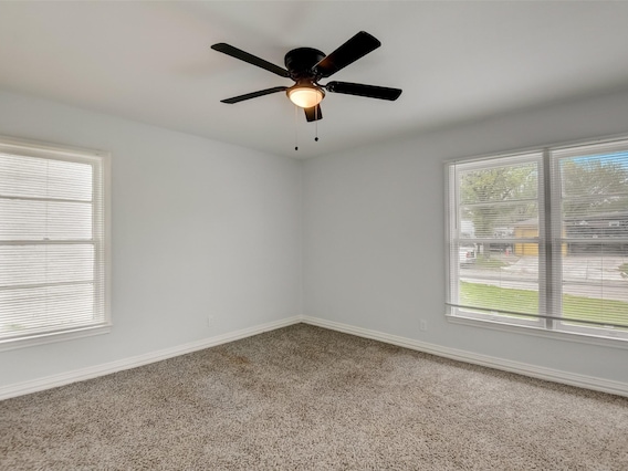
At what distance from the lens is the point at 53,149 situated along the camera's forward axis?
2.87 meters

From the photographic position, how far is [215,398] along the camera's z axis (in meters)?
2.63

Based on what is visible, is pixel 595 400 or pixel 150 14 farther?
pixel 595 400

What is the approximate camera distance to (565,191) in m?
2.89

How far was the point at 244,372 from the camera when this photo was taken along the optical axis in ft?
10.3

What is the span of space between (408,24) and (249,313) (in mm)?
3662

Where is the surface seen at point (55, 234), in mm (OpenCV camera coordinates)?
(-2300, -5, 2886)

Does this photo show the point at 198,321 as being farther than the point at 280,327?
No

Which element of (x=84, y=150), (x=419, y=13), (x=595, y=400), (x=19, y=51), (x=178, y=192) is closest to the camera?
(x=419, y=13)

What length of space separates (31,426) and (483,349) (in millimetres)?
3855

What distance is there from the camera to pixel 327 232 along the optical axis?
185 inches

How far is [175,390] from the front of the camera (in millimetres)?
2767

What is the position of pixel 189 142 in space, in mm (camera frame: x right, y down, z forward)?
(-1450, -1090, 3760)

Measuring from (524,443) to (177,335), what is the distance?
10.8 ft

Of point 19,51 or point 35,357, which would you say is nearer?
point 19,51

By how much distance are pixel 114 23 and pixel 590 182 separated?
12.3ft

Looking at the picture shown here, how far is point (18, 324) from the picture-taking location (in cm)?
269

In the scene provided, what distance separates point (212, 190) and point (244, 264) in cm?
106

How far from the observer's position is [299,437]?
2.11 metres

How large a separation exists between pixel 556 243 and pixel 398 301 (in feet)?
5.66

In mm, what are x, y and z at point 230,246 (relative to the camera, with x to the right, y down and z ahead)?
(-1080, 136, 4168)

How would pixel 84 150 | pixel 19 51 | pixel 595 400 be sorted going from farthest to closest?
pixel 84 150
pixel 595 400
pixel 19 51

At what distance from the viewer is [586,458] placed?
6.22ft
